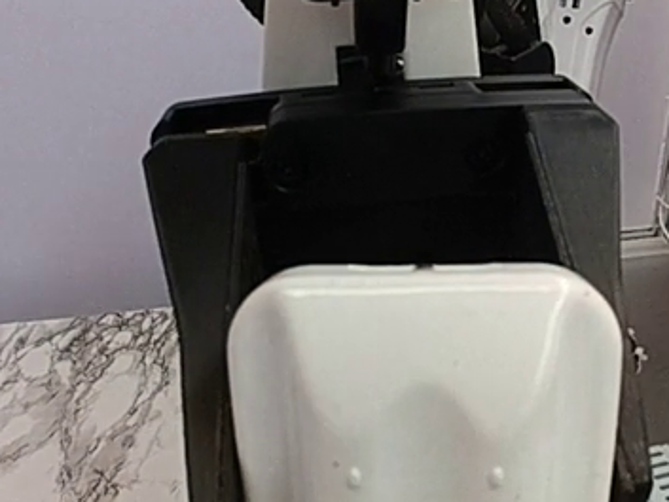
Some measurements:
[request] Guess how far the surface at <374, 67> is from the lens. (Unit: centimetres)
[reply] 14.7 centimetres
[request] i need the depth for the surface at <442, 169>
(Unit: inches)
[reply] 5.2 inches
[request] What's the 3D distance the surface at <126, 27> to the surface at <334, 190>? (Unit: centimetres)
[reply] 54.0 centimetres
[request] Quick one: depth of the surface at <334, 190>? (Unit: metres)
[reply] 0.133 metres
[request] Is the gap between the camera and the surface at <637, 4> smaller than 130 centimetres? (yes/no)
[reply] yes
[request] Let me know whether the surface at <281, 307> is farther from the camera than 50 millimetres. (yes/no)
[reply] yes
